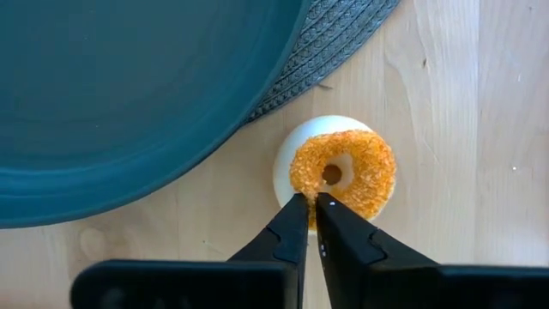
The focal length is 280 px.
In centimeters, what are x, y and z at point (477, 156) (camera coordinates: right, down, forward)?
(9.9, 0.0, 13.7)

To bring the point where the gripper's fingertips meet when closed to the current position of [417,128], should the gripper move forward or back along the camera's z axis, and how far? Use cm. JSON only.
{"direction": "forward", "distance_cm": 2.1}

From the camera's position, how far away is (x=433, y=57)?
0.13 meters

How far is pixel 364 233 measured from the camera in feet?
0.23

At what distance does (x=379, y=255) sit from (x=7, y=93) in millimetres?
137

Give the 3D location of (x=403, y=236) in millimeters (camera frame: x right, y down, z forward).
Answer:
(61, 38, 134)

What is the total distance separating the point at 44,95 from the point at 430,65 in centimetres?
16.3

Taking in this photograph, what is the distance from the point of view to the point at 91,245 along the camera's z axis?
0.383 ft

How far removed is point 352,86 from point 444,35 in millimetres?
51

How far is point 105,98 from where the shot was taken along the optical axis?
0.347ft

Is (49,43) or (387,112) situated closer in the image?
(49,43)

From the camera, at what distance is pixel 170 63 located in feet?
0.34

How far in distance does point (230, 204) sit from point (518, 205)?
146 mm

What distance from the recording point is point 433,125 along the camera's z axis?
132mm

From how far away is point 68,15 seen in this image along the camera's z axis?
10.2 cm

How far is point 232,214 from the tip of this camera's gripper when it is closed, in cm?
3.3

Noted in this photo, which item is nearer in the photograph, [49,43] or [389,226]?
[49,43]

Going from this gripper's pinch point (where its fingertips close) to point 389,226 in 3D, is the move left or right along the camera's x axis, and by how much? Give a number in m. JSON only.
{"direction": "right", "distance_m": 0.044}

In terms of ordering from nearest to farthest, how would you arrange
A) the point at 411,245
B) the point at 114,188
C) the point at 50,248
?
the point at 114,188, the point at 50,248, the point at 411,245

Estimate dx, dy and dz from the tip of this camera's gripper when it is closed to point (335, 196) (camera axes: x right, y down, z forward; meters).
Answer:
(0.014, -0.003, 0.004)

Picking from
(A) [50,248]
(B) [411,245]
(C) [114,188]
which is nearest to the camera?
(C) [114,188]

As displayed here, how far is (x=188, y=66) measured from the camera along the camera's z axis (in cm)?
10.3

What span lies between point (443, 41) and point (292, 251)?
12.6cm

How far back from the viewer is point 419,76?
12.9cm

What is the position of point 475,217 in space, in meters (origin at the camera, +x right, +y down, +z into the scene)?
(0.100, 0.030, 0.139)

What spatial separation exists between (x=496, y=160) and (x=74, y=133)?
19.1 cm
